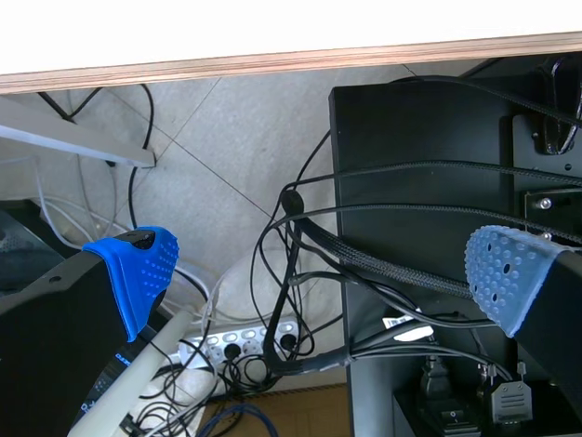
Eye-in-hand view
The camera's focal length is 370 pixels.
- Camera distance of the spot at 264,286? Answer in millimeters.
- 853 millimeters.
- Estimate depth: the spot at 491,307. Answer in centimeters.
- 9.7 centimeters.
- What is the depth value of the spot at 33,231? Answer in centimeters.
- 76.4 centimeters.
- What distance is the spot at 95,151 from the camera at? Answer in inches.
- 24.0 inches.
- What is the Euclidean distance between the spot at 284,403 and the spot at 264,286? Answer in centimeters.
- 26.7 centimeters.
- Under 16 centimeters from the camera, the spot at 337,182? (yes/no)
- No.
